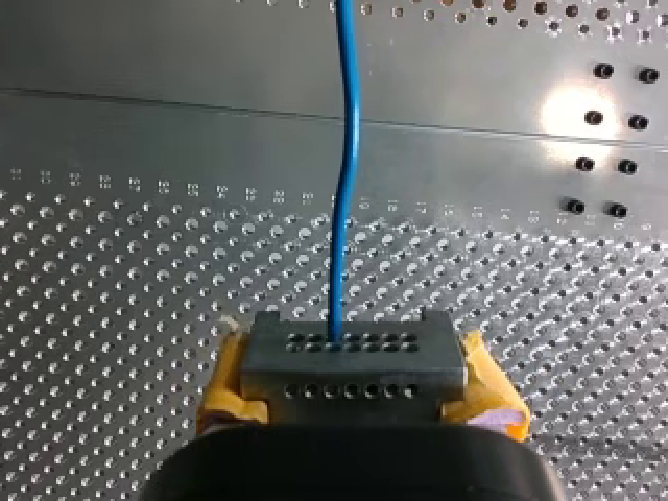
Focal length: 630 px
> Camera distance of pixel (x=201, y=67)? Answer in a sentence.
Measured from the camera, pixel (x=201, y=67) is 41.6 cm away.
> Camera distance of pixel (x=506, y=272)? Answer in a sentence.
Measured from the camera, pixel (x=506, y=272) is 45.4 cm away.
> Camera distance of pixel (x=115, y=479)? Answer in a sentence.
Measured from the camera, pixel (x=115, y=479) is 50.5 cm away.
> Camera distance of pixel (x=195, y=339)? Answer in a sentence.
Measured from the camera, pixel (x=195, y=339) is 47.0 cm away.
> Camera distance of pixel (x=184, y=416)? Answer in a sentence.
Measured from the camera, pixel (x=184, y=416) is 48.8 cm away.
